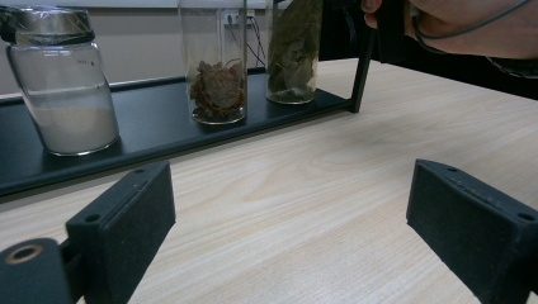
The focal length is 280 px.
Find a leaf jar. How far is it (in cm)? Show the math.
Location: (292, 57)
Edges: (269, 49), (317, 53)
Size in the image = √((317 − 269)² + (53 − 49)²) = 48 px
True size ≈ 5.7 cm
Distance = focal length × true size / size in the image = 280 × 5.7 / 48 = 33.2 cm
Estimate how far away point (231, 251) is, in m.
0.160
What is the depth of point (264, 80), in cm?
44.2
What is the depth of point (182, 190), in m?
0.207
